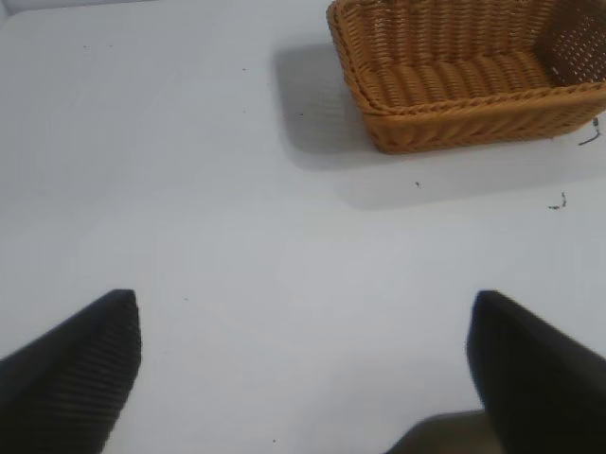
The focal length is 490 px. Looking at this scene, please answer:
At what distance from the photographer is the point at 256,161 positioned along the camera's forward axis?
44.6 centimetres

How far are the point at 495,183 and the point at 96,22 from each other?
18.96 inches

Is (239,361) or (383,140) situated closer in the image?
(239,361)

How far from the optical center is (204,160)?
0.447 metres

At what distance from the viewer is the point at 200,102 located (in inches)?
19.42

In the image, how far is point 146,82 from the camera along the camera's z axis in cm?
51.2

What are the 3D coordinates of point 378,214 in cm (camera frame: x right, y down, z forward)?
(5.8, 0.0, 40.9)

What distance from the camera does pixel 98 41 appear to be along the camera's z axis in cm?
55.6

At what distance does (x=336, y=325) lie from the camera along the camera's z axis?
0.350 metres

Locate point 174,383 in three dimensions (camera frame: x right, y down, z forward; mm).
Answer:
(-90, 113, 329)

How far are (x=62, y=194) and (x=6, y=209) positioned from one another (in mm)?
46

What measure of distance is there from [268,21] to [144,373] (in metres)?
0.417

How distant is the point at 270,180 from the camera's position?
433 mm

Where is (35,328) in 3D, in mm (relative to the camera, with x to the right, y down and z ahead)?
(-197, 82, 355)

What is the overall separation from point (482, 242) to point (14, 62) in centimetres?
51.4

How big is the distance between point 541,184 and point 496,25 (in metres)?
0.185

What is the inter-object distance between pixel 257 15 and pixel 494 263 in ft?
1.302

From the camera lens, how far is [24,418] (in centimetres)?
7.6

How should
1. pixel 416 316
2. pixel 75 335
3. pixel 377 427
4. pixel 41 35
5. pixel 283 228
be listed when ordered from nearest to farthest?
pixel 75 335, pixel 377 427, pixel 416 316, pixel 283 228, pixel 41 35

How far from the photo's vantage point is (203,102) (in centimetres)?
49.3

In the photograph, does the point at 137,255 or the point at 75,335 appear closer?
the point at 75,335

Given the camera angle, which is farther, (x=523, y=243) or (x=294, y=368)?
(x=523, y=243)

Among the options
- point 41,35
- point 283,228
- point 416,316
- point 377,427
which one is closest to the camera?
point 377,427
